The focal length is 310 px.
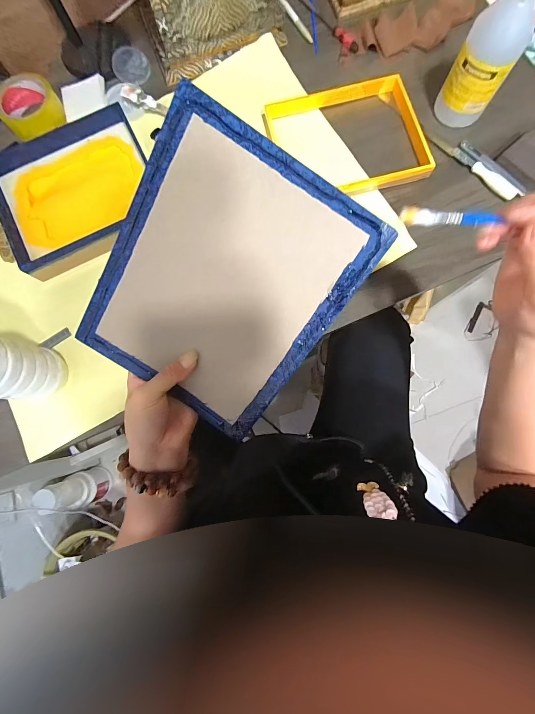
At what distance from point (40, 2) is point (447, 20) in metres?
0.674

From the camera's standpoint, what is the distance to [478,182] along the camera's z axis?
50.3cm

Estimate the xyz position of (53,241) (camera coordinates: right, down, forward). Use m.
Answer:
(-0.341, -0.184, 0.501)

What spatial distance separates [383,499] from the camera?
300mm

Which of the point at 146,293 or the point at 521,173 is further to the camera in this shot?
the point at 521,173

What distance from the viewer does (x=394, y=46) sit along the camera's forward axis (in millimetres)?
547

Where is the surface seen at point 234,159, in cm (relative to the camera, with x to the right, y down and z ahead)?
(-2.6, -15.7, 25.0)

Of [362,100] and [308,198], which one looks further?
[362,100]

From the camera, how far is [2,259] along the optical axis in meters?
0.511

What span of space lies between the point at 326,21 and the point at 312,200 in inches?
22.74

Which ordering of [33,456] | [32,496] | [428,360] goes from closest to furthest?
[33,456] < [32,496] < [428,360]

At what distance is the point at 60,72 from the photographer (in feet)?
1.826

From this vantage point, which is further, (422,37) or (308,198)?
(422,37)

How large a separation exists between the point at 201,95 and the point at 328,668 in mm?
384

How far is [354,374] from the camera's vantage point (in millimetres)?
570

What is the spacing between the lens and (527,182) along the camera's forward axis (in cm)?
49.3

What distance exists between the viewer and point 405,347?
55.3cm

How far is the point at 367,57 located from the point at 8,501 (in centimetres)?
127.9

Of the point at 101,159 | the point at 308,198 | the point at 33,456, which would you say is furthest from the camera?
the point at 101,159

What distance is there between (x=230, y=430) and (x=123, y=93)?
587 millimetres

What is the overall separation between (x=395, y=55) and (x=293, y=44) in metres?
0.178

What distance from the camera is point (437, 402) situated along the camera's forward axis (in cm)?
112.9

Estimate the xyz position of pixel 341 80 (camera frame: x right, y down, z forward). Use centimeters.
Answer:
(12.9, -48.6, 55.3)
